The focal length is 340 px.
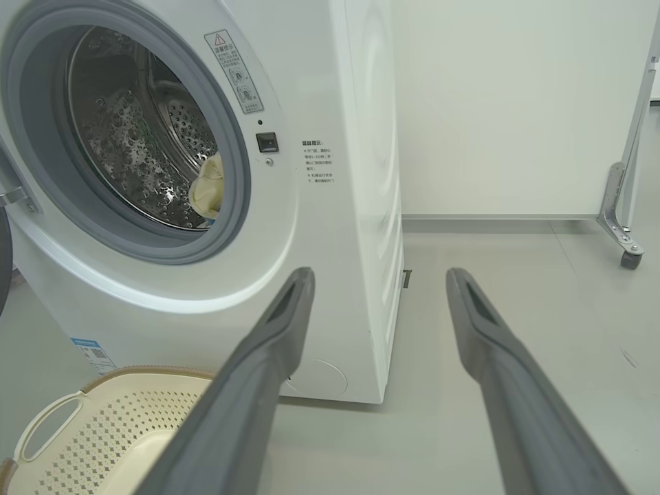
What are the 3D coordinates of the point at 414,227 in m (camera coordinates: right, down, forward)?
(0.298, -0.070, 1.169)

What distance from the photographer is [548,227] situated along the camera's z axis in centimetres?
101.2

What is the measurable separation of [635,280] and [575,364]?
0.358 m

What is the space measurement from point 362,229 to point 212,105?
0.666 feet

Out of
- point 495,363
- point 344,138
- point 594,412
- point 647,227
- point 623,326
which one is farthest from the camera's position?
point 647,227

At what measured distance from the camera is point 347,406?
58.8cm

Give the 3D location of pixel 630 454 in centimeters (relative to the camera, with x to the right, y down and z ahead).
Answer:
(44.0, 30.4, 41.3)

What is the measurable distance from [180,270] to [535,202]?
3.011ft

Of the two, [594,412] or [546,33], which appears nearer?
[594,412]

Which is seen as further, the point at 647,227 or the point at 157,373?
the point at 647,227

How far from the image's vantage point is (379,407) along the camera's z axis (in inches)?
22.59

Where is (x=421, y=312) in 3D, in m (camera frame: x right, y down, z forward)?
(0.218, 0.154, 0.776)

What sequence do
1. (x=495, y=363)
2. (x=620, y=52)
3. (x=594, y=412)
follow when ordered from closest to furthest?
(x=495, y=363) < (x=594, y=412) < (x=620, y=52)

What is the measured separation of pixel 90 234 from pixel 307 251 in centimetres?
33.1

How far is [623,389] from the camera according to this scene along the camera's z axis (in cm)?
50.3

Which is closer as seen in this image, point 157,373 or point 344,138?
point 344,138

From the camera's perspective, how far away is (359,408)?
1.904ft

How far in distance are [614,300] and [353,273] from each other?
26.85 inches

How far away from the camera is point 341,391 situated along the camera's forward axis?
54.8 cm

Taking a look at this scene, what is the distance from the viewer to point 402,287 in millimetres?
868

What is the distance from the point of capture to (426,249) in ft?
3.366

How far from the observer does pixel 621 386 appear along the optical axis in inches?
20.01

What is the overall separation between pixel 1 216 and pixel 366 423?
0.611m
